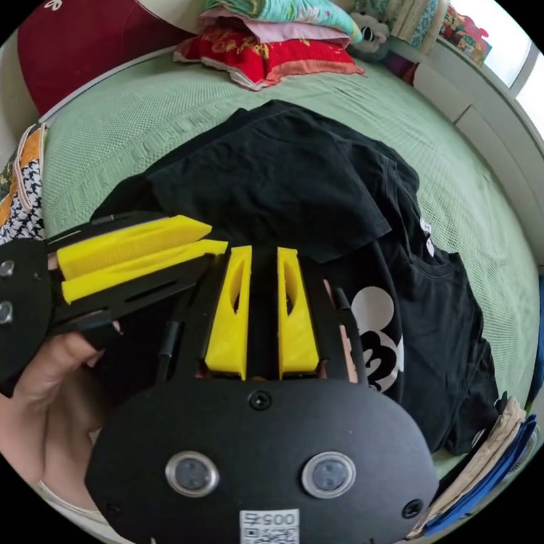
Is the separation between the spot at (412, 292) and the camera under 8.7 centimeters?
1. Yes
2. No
2. No
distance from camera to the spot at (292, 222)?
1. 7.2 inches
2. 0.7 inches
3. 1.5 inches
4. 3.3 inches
1. 7.2 inches
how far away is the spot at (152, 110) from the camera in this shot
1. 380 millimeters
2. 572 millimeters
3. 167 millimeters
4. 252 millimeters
4. 252 millimeters
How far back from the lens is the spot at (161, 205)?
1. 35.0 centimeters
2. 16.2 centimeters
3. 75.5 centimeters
2. 16.2 centimeters
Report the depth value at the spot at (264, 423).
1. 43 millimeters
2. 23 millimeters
1. 43 millimeters
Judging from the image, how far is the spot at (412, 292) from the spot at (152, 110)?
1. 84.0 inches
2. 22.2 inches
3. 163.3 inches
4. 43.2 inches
2. 22.2 inches
